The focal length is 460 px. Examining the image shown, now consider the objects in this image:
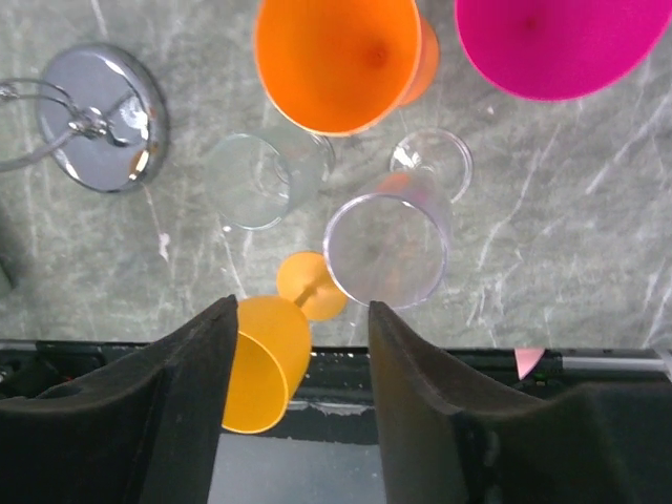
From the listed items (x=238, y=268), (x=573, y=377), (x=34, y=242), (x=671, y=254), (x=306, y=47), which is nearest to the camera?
(x=306, y=47)

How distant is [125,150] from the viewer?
440mm

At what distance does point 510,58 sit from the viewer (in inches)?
8.66

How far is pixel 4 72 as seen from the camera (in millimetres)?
471

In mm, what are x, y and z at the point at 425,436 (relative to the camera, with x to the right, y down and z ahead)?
(13, 27, 68)

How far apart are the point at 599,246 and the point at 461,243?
106 millimetres

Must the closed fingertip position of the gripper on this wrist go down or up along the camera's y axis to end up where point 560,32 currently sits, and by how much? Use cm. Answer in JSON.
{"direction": "up", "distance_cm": 13.2}

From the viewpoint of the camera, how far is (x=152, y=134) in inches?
16.93

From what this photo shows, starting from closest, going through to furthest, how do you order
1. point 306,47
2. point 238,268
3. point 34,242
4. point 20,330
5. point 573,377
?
1. point 306,47
2. point 573,377
3. point 238,268
4. point 34,242
5. point 20,330

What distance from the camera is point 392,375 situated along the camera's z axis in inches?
3.82

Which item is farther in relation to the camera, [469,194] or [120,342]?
[120,342]

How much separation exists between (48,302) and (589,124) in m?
0.627

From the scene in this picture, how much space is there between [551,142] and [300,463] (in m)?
0.437

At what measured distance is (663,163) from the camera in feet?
1.118

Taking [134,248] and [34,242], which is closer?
[134,248]

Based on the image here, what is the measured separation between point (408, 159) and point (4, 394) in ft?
1.827

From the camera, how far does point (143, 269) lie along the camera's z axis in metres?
0.510

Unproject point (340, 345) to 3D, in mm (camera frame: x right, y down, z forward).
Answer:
(4, 97, 472)

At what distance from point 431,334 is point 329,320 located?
101 millimetres

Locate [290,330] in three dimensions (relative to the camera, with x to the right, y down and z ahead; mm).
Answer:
(-32, 55, 321)

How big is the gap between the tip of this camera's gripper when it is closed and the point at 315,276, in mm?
298

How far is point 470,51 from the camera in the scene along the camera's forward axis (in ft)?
0.669

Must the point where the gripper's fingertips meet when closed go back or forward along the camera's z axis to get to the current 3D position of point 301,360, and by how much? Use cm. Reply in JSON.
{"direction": "forward", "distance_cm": 17.5}

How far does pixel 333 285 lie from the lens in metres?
0.447

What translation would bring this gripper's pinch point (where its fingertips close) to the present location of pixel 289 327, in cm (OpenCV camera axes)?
(-2.2, 3.5, 17.3)

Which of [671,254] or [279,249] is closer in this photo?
[671,254]

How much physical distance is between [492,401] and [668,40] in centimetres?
36.0
